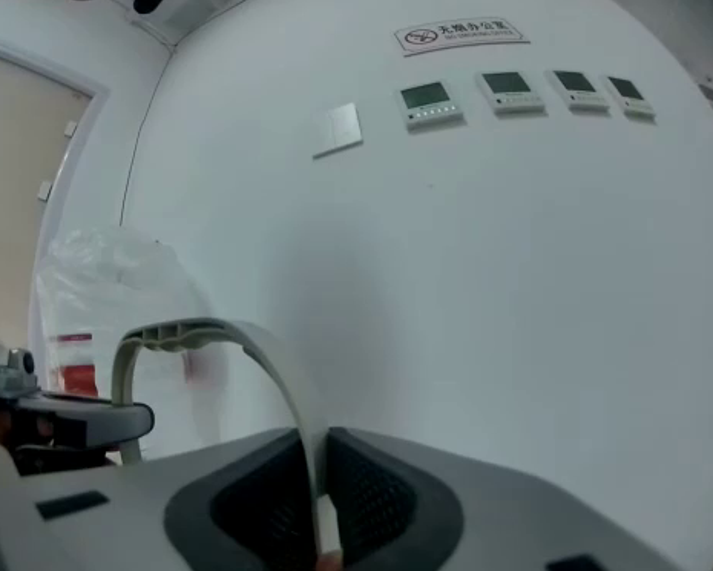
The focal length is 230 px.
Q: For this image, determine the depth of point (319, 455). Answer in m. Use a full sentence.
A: Point (319, 455) appears at a camera distance of 0.085 m.
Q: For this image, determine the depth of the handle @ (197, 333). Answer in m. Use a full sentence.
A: The handle @ (197, 333) appears at a camera distance of 0.104 m.
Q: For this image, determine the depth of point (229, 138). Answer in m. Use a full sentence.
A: Point (229, 138) appears at a camera distance of 0.445 m.
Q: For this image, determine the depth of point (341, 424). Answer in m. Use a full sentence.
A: Point (341, 424) appears at a camera distance of 0.280 m.
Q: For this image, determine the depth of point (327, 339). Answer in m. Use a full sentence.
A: Point (327, 339) appears at a camera distance of 0.308 m.
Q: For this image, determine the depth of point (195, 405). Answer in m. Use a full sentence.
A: Point (195, 405) appears at a camera distance of 0.352 m.
